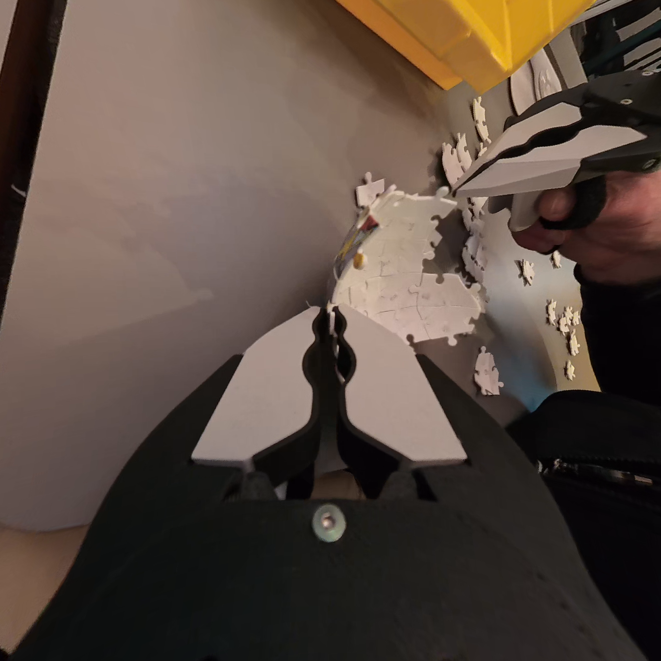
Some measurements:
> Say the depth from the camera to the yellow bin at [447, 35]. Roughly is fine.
approximately 0.19 meters
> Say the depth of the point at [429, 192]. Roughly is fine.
approximately 0.24 meters
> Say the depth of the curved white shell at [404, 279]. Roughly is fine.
approximately 0.18 meters
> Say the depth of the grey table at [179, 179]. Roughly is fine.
approximately 0.12 meters
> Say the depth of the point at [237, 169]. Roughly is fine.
approximately 0.14 meters
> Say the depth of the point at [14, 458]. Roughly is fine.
approximately 0.09 meters
